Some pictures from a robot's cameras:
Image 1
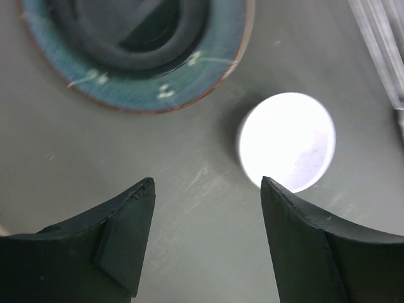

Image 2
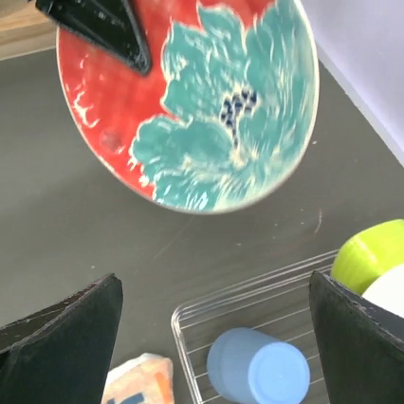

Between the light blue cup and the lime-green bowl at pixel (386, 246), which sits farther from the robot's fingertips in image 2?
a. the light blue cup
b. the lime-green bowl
b
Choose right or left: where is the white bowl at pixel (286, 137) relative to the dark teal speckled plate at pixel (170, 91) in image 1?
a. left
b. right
b
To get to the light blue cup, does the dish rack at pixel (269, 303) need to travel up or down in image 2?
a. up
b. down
b
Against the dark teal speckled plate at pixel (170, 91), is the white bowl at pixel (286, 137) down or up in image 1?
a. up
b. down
b
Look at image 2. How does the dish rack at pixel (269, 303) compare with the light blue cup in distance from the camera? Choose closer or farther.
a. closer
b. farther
b
